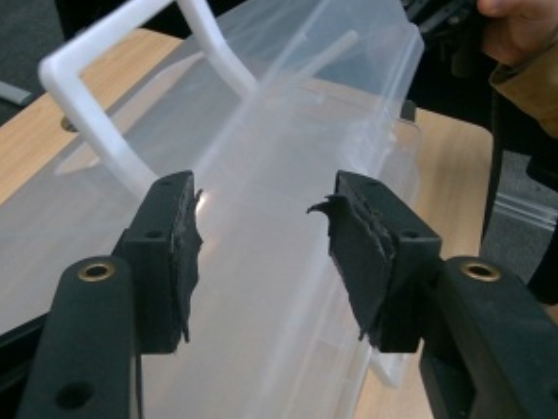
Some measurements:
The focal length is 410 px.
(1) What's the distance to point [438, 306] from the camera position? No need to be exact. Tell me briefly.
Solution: Point [438, 306] lies at roughly 8 centimeters from the camera.
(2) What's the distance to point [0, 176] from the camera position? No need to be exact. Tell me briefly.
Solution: Point [0, 176] lies at roughly 45 centimeters from the camera.
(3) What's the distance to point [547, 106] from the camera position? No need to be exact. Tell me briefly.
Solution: Point [547, 106] lies at roughly 42 centimeters from the camera.
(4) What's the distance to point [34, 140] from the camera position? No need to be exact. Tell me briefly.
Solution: Point [34, 140] lies at roughly 50 centimeters from the camera.
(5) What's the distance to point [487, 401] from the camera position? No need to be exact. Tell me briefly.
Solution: Point [487, 401] lies at roughly 6 centimeters from the camera.
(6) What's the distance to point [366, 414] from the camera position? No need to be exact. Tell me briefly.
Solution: Point [366, 414] lies at roughly 34 centimeters from the camera.
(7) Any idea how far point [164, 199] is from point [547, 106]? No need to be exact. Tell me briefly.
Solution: The direct distance between point [164, 199] and point [547, 106] works out to 45 centimeters.
